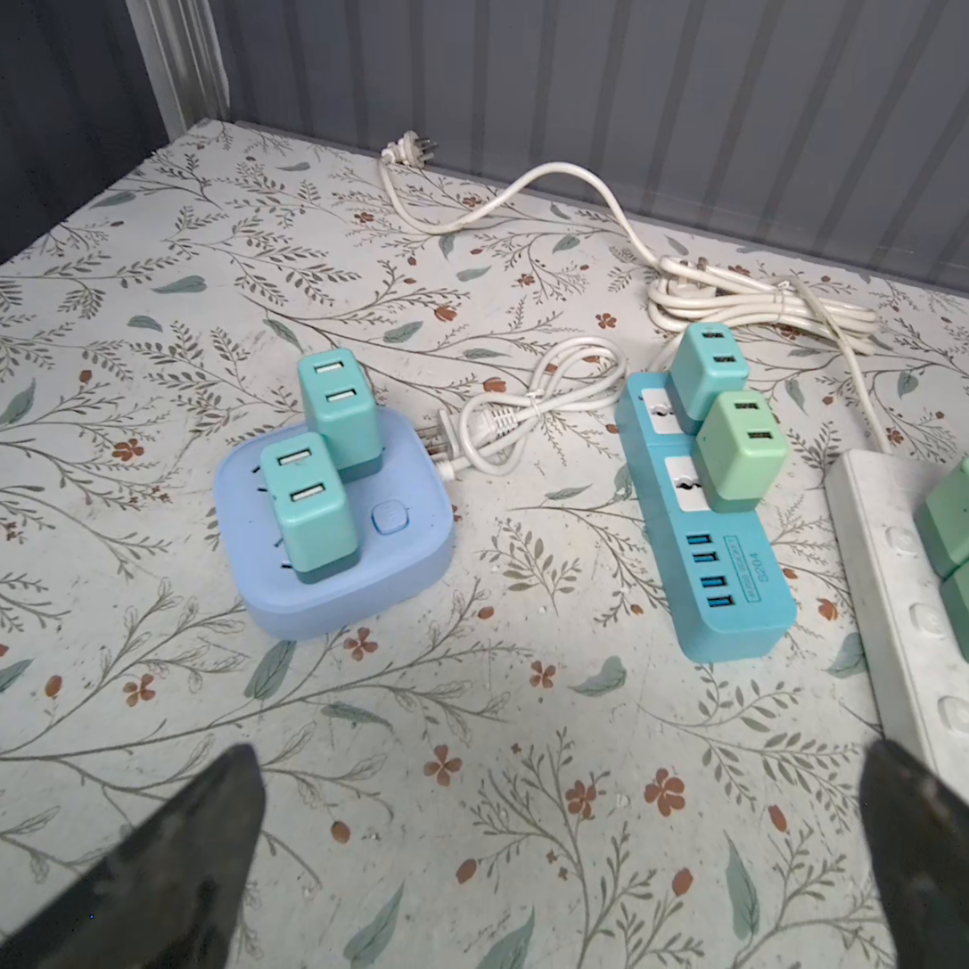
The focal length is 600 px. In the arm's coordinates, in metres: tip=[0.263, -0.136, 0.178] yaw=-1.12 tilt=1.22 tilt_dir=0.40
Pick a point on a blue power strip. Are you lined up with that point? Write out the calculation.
Blue power strip: pixel (728, 595)
Where the gripper would land if it went straight down: (485, 925)
Gap right in the image ~ 0.103 m
Gap up in the image ~ 0.112 m
Image right, in the arm's axes = (cos(yaw), sin(yaw)) = (cos(-1.12), sin(-1.12)) = (0.436, -0.900)
Image up, in the arm's axes = (-sin(yaw), cos(yaw)) = (0.900, 0.436)
Move = gap right * image right + gap up * image up = 0.103 * (0.436, -0.900) + 0.112 * (0.900, 0.436) = (0.146, -0.044) m
New position = tip + move = (0.263, -0.136) + (0.146, -0.044) = (0.409, -0.180) m
Distance to move = sqrt(0.146**2 + (-0.044)**2) = 0.152 m
Lined up (within 0.02 m)? 0.152 >= 0.02, so no
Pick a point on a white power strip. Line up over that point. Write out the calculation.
White power strip: pixel (942, 721)
Where the gripper would land if it went straight down: (485, 925)
Gap right in the image ~ 0.189 m
Gap up in the image ~ 0.062 m
Image right, in the arm's axes = (cos(yaw), sin(yaw)) = (cos(-1.12), sin(-1.12)) = (0.436, -0.900)
Image up, in the arm's axes = (-sin(yaw), cos(yaw)) = (0.900, 0.436)
Move = gap right * image right + gap up * image up = 0.189 * (0.436, -0.900) + 0.062 * (0.900, 0.436) = (0.138, -0.143) m
New position = tip + move = (0.263, -0.136) + (0.138, -0.143) = (0.401, -0.279) m
Distance to move = sqrt(0.138**2 + (-0.143)**2) = 0.199 m
Lined up to begin with (within 0.02 m)? 0.199 >= 0.02, so no
